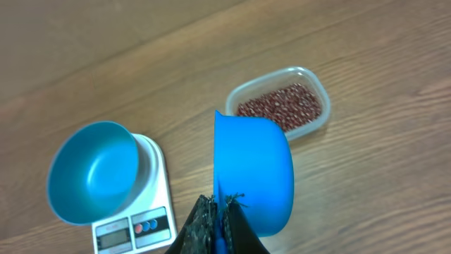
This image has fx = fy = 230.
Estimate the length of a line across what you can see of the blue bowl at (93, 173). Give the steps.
Physical size ≈ 16.8 cm
Edge pixels: (68, 222), (117, 123)
Size in the image = √((117 - 68)² + (222 - 123)²) = 110 px
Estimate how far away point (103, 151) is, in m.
0.441
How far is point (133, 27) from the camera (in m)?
0.556
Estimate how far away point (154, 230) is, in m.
0.394
